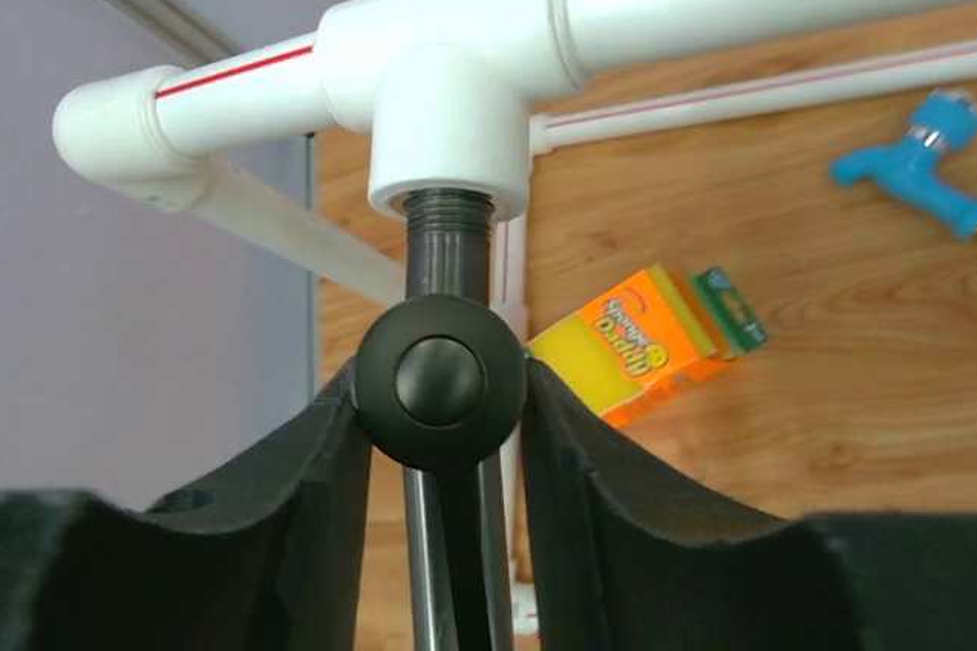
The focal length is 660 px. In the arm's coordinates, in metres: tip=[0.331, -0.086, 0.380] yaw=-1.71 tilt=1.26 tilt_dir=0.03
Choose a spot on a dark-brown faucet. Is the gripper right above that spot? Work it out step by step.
Dark-brown faucet: pixel (440, 382)
Spot straight below the gripper: (692, 470)
Offset right in the picture ≈ 0.015 m, ignoring height (the point only appears left of the landing spot because of the viewpoint)
Offset up in the picture ≈ -0.011 m, ignoring height (the point only appears above the landing spot because of the viewpoint)
Picture right, in the arm's axes = (cos(yaw), sin(yaw)) = (cos(-1.71), sin(-1.71)) = (-0.139, -0.990)
Picture up, in the arm's axes = (-sin(yaw), cos(yaw)) = (0.990, -0.139)
Move = offset right * picture right + offset up * picture up = 0.015 * (-0.139, -0.990) + (-0.011) * (0.990, -0.139) = (-0.013, -0.013) m
New position = tip + move = (0.331, -0.086) + (-0.013, -0.013) = (0.318, -0.099) m
Distance to move = sqrt((-0.013)^2 + (-0.013)^2) = 0.018 m
Lined up (within 0.02 m)? 0.018 < 0.02, so yes
